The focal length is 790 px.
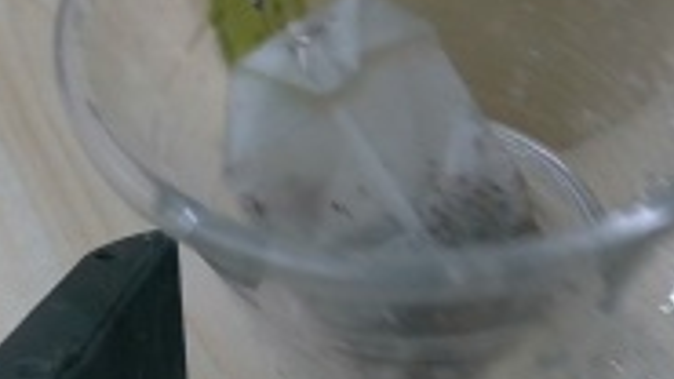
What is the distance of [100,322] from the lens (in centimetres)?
7.5

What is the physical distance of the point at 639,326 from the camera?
156 mm

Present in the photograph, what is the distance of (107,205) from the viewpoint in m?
0.188

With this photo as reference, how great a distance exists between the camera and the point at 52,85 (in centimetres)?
21.4

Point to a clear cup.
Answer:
[424, 136]

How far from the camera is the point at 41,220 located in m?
0.188

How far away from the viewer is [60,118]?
20.7cm

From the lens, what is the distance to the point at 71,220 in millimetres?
187

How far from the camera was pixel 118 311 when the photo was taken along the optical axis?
0.078 metres
